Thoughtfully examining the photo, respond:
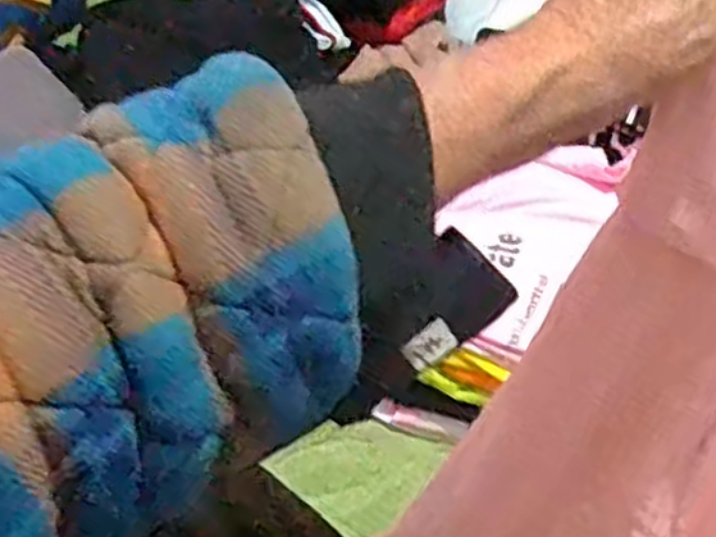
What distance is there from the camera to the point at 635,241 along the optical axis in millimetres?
353

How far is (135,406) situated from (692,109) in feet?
0.68

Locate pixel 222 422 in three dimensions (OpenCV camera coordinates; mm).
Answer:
(-34, 39, 245)

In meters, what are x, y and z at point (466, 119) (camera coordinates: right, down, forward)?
(0.031, -0.042, 0.259)

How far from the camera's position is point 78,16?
1036mm

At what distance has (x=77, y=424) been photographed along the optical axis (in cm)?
22.0

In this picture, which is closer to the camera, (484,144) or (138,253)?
(138,253)

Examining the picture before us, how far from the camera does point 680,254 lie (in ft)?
1.14

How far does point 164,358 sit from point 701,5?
0.18 meters

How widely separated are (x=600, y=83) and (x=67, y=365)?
6.37 inches

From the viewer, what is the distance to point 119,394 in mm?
225

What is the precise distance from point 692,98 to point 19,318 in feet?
0.73

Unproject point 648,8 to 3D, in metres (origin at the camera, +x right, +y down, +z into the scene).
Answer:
(0.084, -0.075, 0.263)

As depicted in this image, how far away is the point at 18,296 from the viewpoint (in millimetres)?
211

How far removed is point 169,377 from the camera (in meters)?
0.23

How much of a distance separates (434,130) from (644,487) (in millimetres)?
255

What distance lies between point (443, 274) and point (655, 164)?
42.3cm

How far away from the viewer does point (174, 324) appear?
0.23m

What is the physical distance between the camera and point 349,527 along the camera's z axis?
0.67m
